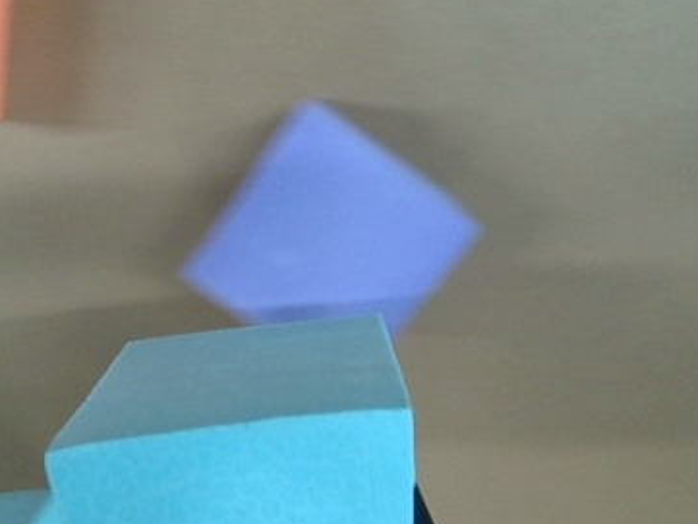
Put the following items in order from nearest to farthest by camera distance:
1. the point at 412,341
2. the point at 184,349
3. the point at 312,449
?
the point at 312,449, the point at 184,349, the point at 412,341

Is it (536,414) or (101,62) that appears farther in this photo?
(536,414)

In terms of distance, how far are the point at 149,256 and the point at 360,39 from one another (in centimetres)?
10.7

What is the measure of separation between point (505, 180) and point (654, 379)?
0.306 ft

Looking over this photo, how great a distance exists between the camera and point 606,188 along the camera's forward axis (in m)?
0.264

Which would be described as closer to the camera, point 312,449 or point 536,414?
point 312,449

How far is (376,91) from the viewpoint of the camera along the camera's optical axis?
257mm

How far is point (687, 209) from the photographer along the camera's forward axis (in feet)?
0.871

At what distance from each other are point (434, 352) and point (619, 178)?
0.090 m

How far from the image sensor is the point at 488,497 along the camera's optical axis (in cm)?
29.2

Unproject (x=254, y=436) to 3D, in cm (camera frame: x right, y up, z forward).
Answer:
(-1.5, -2.7, 11.7)

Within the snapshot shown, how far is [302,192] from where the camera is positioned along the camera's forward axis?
0.677ft

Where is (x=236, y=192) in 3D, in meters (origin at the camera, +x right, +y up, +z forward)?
(-0.040, 0.025, 0.265)

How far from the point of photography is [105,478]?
0.383ft

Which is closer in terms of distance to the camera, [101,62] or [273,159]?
[273,159]

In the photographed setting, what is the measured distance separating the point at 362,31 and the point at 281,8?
0.094 ft

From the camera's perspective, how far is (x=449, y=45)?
253 mm

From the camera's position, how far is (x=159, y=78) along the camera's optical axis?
255mm

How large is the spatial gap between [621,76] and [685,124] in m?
0.028

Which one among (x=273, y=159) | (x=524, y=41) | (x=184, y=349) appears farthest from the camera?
(x=524, y=41)

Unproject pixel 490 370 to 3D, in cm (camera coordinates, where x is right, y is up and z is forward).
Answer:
(5.2, -4.0, 28.0)

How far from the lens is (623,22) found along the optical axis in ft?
0.823
